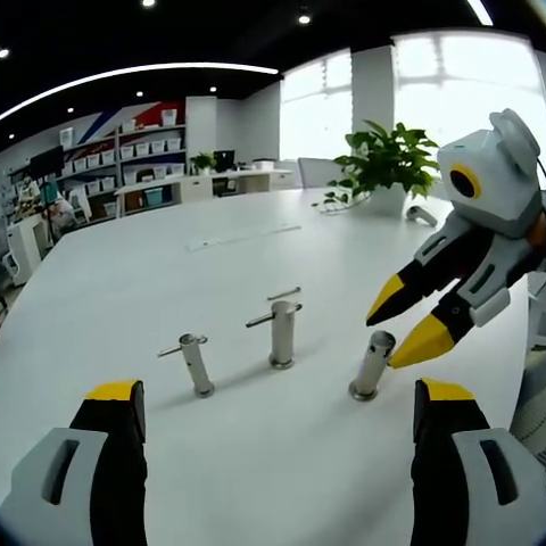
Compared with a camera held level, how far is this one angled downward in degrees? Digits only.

27

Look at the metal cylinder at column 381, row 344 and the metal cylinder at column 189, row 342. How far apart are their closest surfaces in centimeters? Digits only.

12

